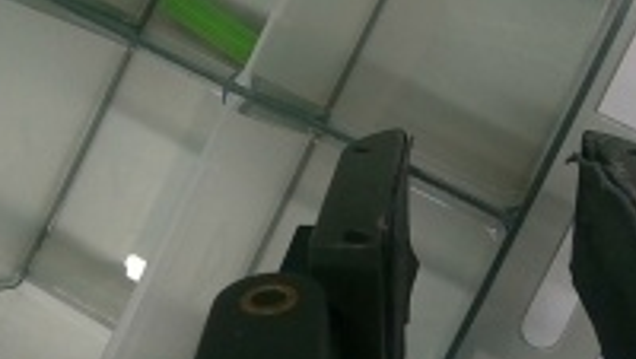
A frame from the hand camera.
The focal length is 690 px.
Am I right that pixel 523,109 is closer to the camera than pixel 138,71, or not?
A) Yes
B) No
A
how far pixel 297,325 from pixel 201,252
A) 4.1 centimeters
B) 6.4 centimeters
B
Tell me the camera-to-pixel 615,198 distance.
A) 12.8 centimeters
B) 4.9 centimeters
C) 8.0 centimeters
C
